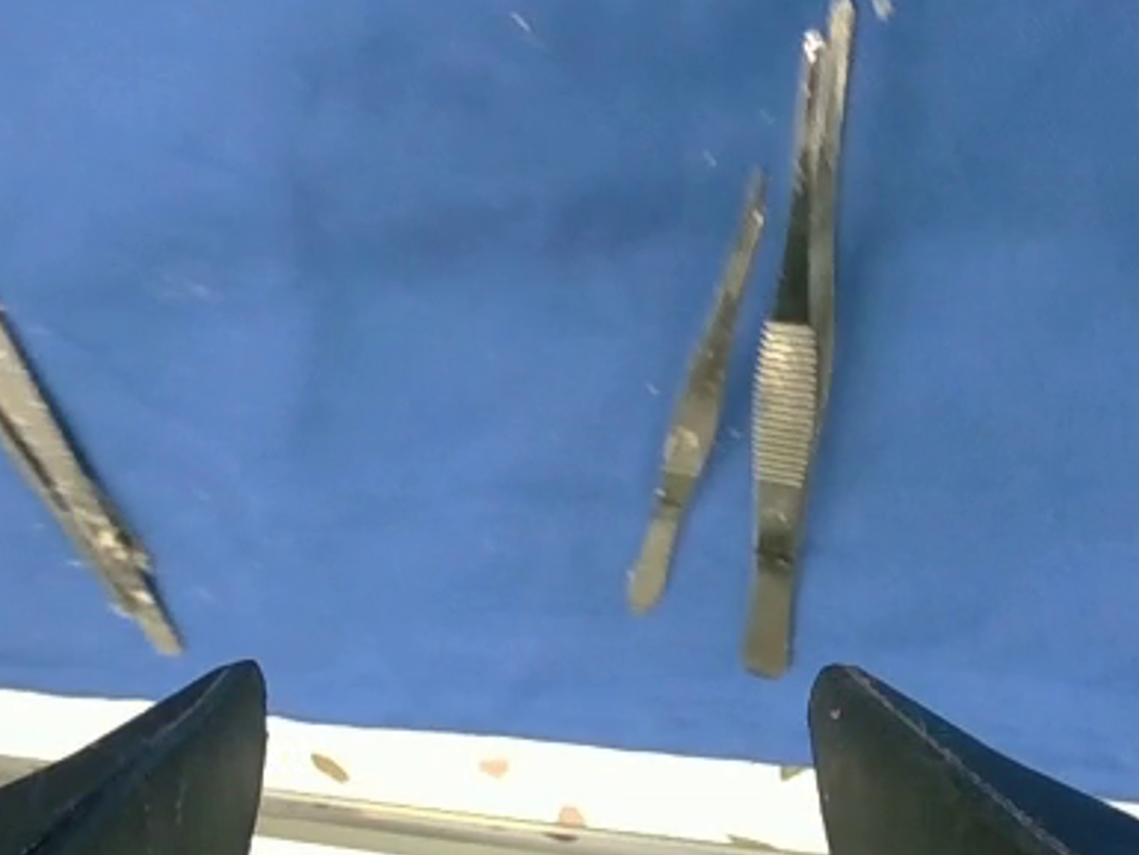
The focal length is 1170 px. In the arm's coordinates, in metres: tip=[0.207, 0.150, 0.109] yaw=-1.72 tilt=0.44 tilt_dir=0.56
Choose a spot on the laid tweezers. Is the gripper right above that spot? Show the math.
Laid tweezers: pixel (797, 341)
Going straight down, the gripper lands at: (685, 404)
Offset right in the picture ≈ 0.020 m
Offset up in the picture ≈ 0.017 m
Picture right, in the arm's axes = (cos(yaw), sin(yaw)) = (cos(-1.72), sin(-1.72)) = (-0.149, -0.989)
Picture up, in the arm's axes = (-sin(yaw), cos(yaw)) = (0.989, -0.149)
Move = offset right × picture right + offset up × picture up = 0.020 × (-0.149, -0.989) + 0.017 × (0.989, -0.149) = (0.014, -0.022) m
Target = tip + move = (0.207, 0.150) + (0.014, -0.022) = (0.221, 0.128) m
Distance to move = √(0.014² + (-0.022)²) = 0.026 m
Lined up (within 0.02 m)? 0.026 ≥ 0.02, so no
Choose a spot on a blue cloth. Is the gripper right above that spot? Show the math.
Blue cloth: pixel (335, 143)
Going straight down, the gripper lands at: (685, 404)
Offset right in the picture ≈ -0.068 m
Offset up in the picture ≈ 0.046 m
Picture right, in the arm's axes = (cos(yaw), sin(yaw)) = (cos(-1.72), sin(-1.72)) = (-0.149, -0.989)
Picture up, in the arm's axes = (-sin(yaw), cos(yaw)) = (0.989, -0.149)
Move = offset right × picture right + offset up × picture up = -0.068 × (-0.149, -0.989) + 0.046 × (0.989, -0.149) = (0.056, 0.060) m
Target = tip + move = (0.207, 0.150) + (0.056, 0.060) = (0.263, 0.210) m
Distance to move = √(0.056² + 0.060²) = 0.082 m
Lined up (within 0.02 m)? 0.082 ≥ 0.02, so no
